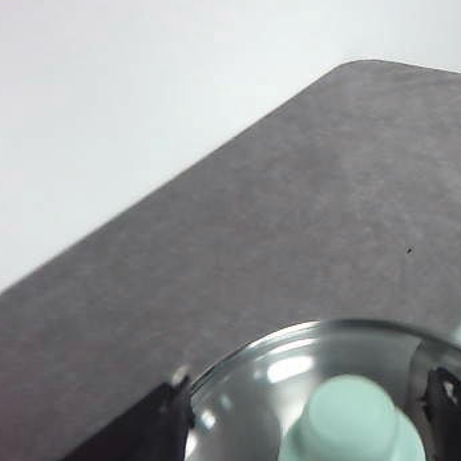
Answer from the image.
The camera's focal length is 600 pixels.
**how much further forward from the gripper tips to the knob**
In the gripper's forward direction, the gap from the tips to the knob measures 4.9 centimeters.

**How far is the knob displaced sideways from the gripper fingers?**
The lateral offset of the knob from the gripper fingertips is 1.3 centimeters to the right.

**In camera terms, does the TCP go up or down to point at the knob?**
In the camera picture, the jaws need to travel toward the knob by going down.

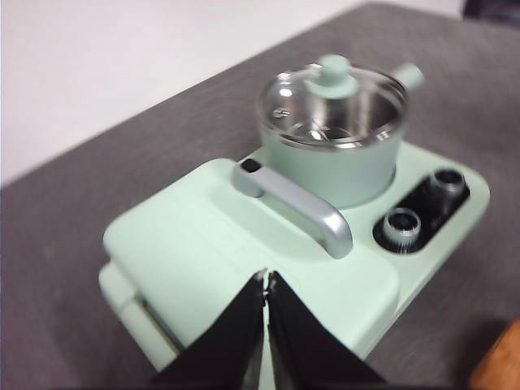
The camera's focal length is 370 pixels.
**how much further forward from the gripper tips to the small mint-green steamer**
In the gripper's forward direction, the gap from the tips to the small mint-green steamer measures 23.3 centimeters.

**How far is the small mint-green steamer displaced sideways from the gripper fingers?**
The lateral offset of the small mint-green steamer from the gripper fingertips is 6.2 centimeters to the right.

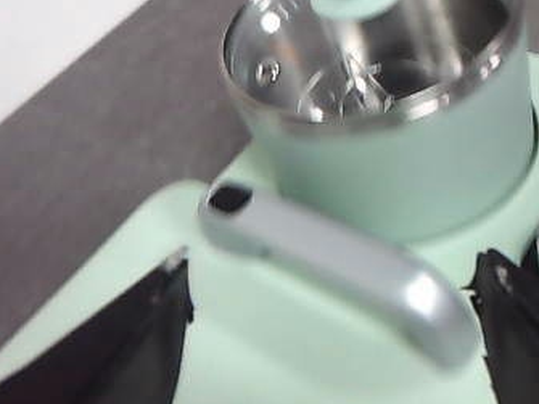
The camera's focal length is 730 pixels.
**how much further forward from the gripper tips to the small steamer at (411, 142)**
In the gripper's forward direction, the gap from the tips to the small steamer measures 19.5 centimeters.

**How far is the chrome handle displaced sideways from the gripper fingers?**
The lateral offset of the chrome handle from the gripper fingertips is 0.5 centimeters to the right.

